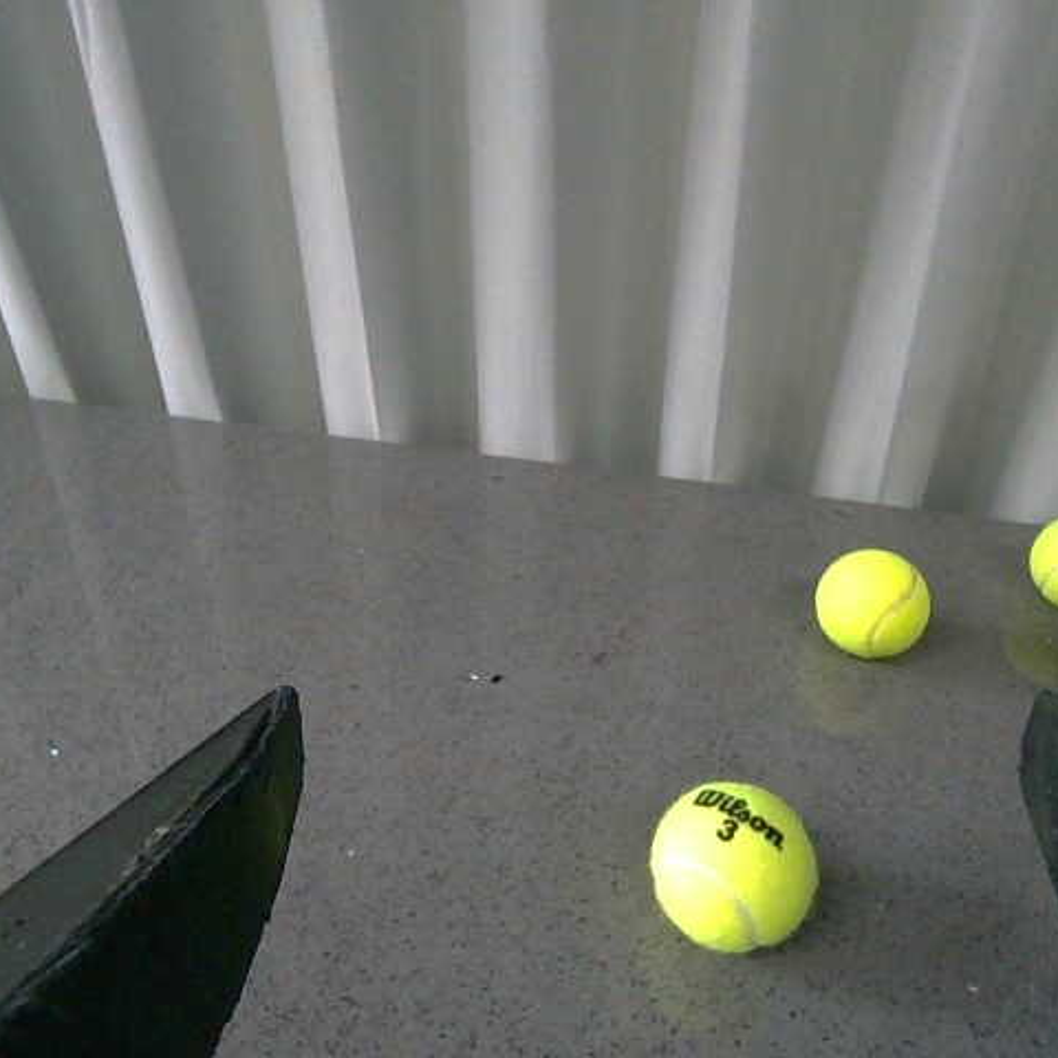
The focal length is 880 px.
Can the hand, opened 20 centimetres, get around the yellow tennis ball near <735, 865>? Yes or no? Yes
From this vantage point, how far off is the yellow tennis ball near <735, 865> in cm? 34.3 centimetres
